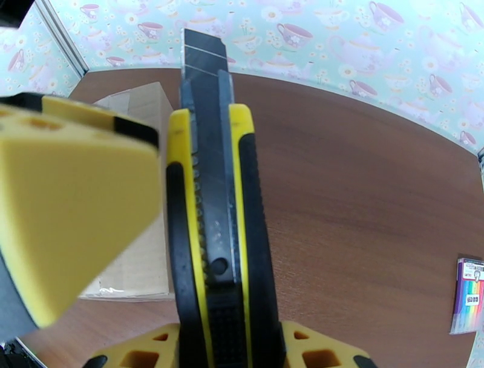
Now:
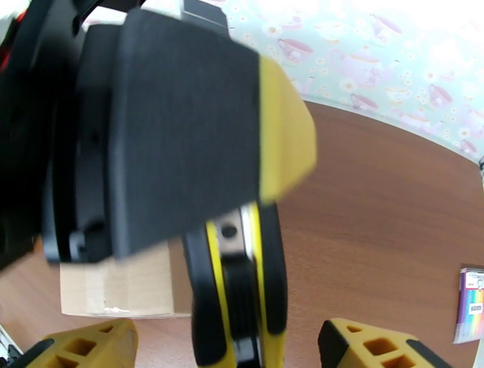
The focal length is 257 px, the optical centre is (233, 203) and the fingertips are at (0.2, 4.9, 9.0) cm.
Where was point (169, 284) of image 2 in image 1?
[164, 264]
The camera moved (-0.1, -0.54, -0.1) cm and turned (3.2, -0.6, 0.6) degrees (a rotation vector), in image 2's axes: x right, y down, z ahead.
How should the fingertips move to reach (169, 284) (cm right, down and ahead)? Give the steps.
Same point in image 1: (164, 264)
Lens distortion: small
Without the rotation = (164, 264) rotated by (-3.2, 0.6, -0.6) degrees = (167, 280)
Parallax in y = 280 - 284 = -4 px, too small to triangulate
Depth by eye ≈ 19.1 cm
Right of the camera ≈ -5.1 cm
Down from the camera ≈ 6.4 cm
From the fingertips = (right, down, depth) - fingertips = (-5.1, 6.4, 19.1) - (0.2, 4.9, 9.0) = (-5.3, 1.5, 10.1) cm
Between the fingers? no
